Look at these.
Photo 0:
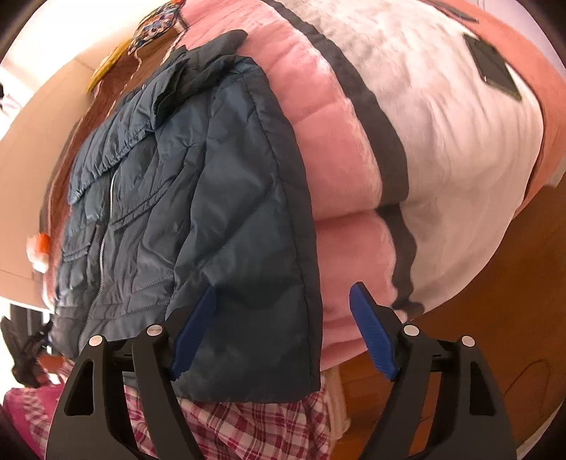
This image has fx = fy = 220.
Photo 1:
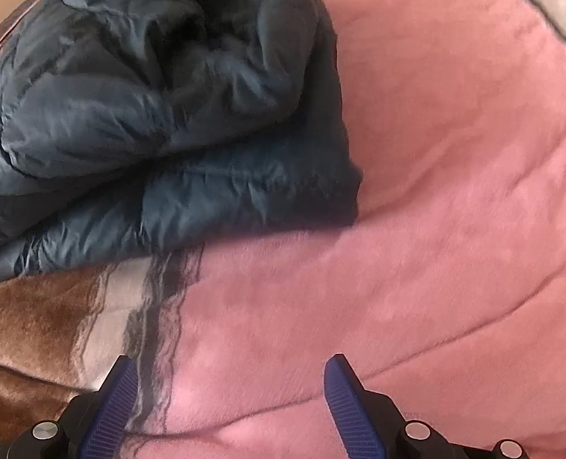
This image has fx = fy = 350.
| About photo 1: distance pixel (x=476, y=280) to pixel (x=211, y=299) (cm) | 13.7 |
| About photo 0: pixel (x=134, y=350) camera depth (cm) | 5.5 |
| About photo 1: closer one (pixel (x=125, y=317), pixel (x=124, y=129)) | pixel (x=124, y=129) |
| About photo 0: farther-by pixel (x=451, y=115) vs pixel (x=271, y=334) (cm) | 4.2 |
